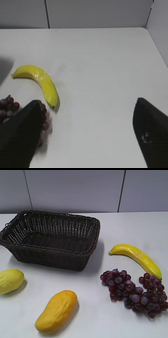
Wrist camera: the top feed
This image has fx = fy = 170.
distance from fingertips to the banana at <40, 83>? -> About 15.0 in.
